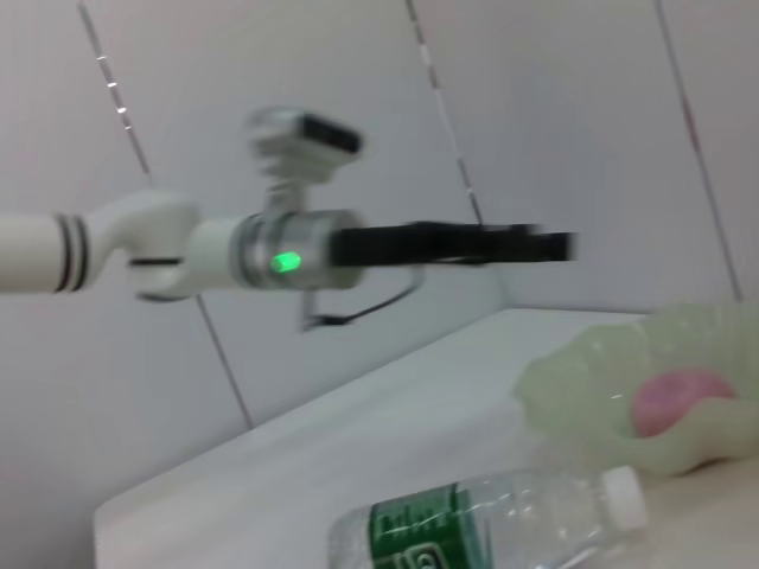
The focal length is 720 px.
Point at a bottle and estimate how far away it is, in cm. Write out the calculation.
Location: (520, 518)
Edges: (332, 526), (646, 516)
Size in pixels = √((646 - 332)² + (526 - 516)²) = 314 px
Real size ≈ 17.8 cm
Distance from the camera = focal length × real size / size in pixels = 720 × 17.8 / 314 = 40.8 cm
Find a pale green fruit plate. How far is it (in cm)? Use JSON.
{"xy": [575, 391], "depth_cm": 57.1}
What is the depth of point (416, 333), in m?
1.03
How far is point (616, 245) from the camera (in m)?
0.81
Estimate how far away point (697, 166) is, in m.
0.67
